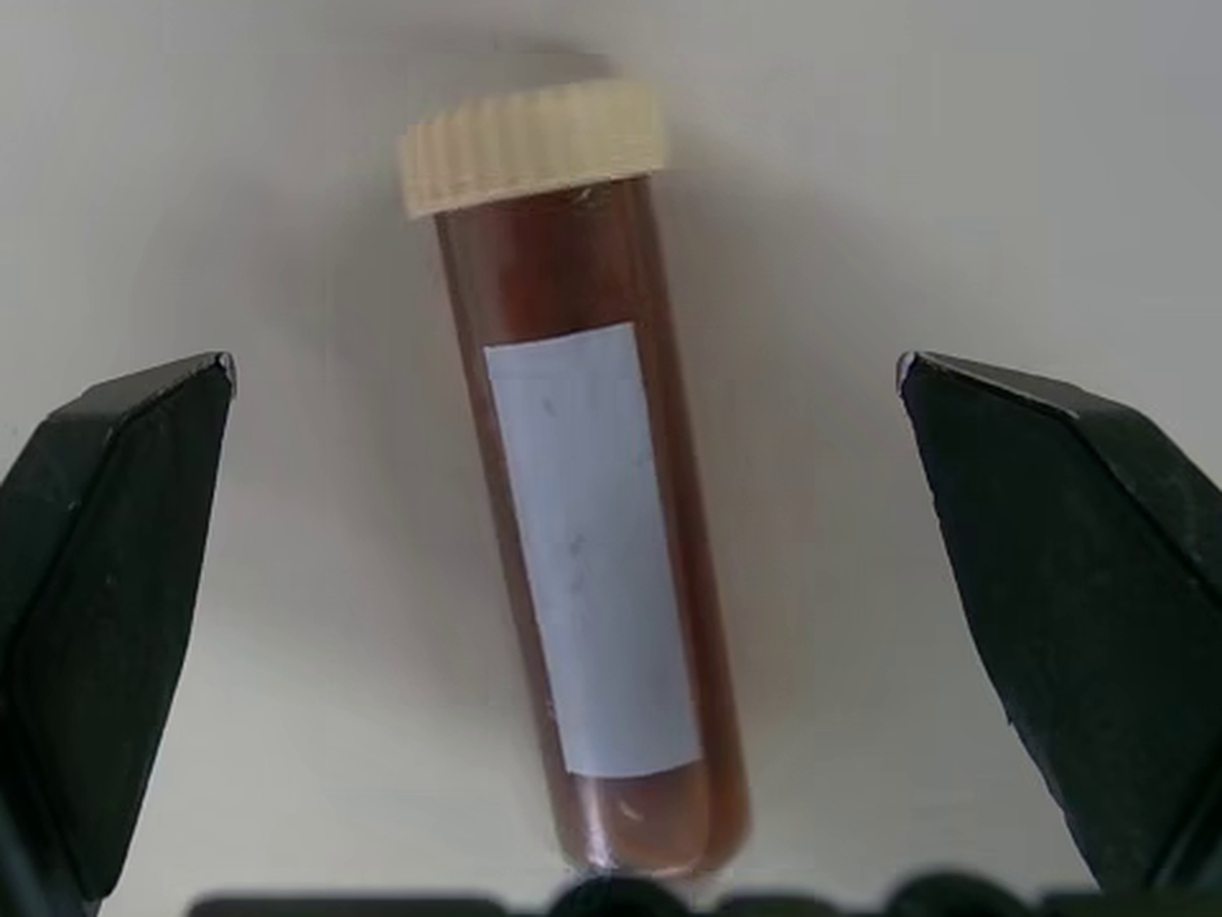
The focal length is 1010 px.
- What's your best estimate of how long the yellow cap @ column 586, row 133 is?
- ~3.1 centimetres
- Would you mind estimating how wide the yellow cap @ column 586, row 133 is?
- ~1.1 centimetres
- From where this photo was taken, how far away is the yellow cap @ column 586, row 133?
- ~11.3 centimetres
